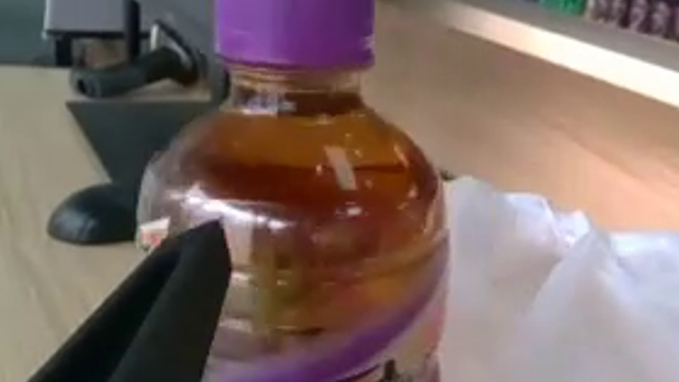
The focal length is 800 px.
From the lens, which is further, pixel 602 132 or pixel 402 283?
pixel 602 132

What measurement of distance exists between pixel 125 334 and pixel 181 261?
0.016 m

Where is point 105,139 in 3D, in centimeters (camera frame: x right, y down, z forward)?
(-19.2, -4.1, 73.0)

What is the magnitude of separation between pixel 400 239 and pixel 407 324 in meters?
0.016

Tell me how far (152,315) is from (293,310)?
42mm

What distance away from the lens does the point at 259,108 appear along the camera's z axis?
152mm

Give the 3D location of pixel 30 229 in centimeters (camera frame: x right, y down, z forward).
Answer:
(-19.8, 2.8, 56.8)

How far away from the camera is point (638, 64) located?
17.73 inches

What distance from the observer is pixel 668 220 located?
53.5 centimetres

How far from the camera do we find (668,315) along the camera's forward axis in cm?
19.4

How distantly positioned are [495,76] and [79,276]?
0.366m

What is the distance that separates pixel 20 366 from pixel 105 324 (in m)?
0.349

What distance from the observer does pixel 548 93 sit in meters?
0.627

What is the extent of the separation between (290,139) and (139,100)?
2.417ft

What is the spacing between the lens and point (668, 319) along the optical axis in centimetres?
19.3

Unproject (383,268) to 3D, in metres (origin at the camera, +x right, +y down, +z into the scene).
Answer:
(0.008, 0.014, 0.140)

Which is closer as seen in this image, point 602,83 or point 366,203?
point 366,203

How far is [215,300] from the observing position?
0.398 feet

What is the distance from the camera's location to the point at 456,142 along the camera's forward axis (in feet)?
2.455

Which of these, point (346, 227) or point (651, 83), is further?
point (651, 83)

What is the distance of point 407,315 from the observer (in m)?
0.144

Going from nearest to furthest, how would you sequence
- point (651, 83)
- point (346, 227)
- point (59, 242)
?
point (346, 227) < point (651, 83) < point (59, 242)

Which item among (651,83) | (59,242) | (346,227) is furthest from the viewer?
(59,242)
